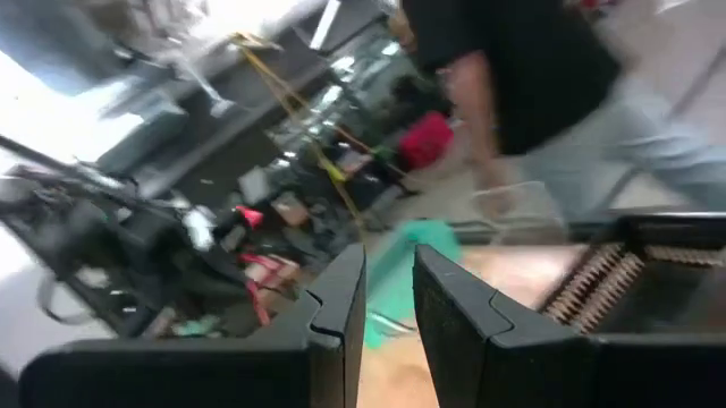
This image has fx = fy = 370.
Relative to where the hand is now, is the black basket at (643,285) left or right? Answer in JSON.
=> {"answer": "right"}
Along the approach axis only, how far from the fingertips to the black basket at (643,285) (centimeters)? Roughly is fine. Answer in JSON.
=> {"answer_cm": 19}
